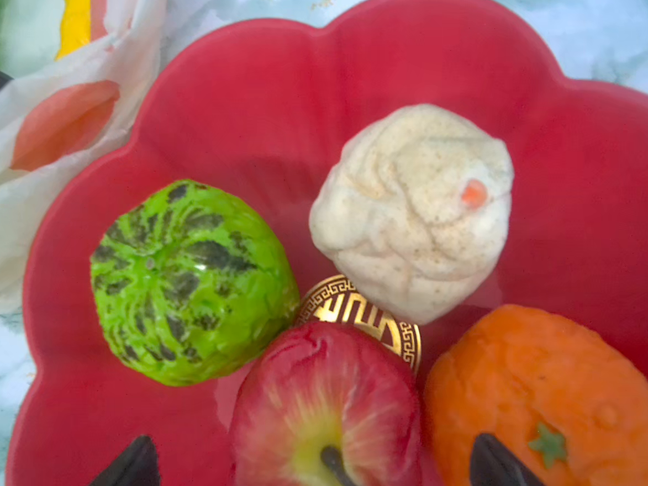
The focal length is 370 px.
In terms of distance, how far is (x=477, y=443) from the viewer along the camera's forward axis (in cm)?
8.6

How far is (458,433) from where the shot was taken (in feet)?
0.368

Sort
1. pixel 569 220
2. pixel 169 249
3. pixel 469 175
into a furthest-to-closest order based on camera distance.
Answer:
pixel 569 220 → pixel 169 249 → pixel 469 175

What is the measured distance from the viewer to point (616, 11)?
0.180 meters

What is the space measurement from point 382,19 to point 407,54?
0.63 inches

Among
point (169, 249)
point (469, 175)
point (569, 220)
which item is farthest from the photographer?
point (569, 220)

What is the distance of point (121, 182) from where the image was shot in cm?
14.8

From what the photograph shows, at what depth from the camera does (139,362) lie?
0.386ft

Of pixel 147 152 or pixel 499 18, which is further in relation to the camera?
pixel 147 152

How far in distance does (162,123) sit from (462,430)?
0.495 feet

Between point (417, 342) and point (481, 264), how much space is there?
0.073m

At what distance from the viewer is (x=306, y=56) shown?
14.7cm

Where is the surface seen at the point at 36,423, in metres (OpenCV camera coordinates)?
(-0.104, 0.061, 0.130)

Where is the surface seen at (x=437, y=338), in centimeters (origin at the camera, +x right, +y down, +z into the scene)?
(4.9, 3.9, 16.3)

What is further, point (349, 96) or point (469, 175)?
point (349, 96)

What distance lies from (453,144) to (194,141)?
0.364 ft

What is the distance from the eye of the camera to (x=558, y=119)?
0.435 ft

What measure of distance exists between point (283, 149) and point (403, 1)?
7.3 cm

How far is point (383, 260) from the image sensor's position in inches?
4.46

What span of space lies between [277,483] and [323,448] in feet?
0.055

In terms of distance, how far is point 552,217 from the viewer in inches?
5.83

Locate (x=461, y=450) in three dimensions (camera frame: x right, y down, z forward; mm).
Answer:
(40, 58, 111)
